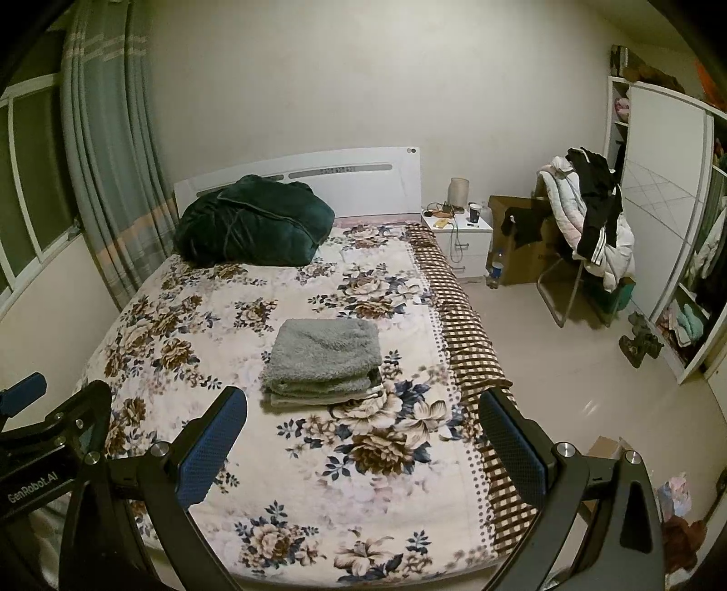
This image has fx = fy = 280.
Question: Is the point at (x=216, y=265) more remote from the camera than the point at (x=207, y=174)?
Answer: No.

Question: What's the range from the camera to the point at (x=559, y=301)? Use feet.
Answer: 6.2 ft.

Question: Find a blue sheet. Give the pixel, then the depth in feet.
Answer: Blue sheet not found.

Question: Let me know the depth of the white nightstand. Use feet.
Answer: 6.2 ft.

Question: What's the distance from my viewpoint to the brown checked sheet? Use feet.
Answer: 3.3 ft.

